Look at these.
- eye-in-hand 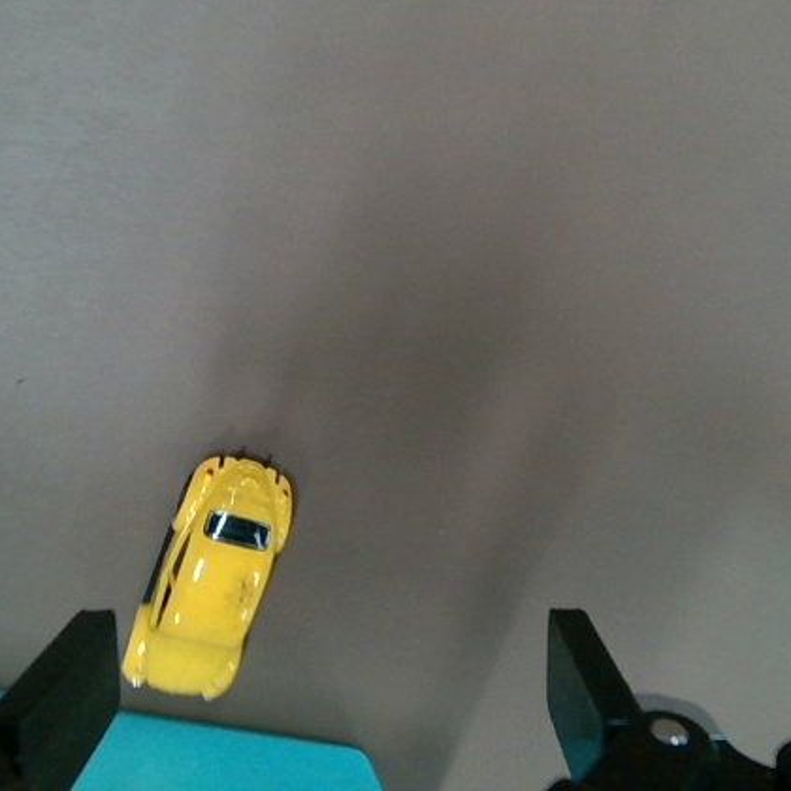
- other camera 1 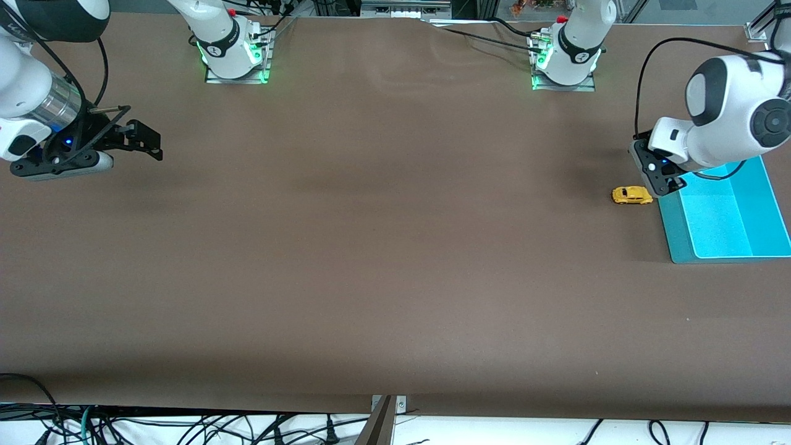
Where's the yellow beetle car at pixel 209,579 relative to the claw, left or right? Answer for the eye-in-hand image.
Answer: left
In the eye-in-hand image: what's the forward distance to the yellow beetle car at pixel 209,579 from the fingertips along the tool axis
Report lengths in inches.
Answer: 4.7
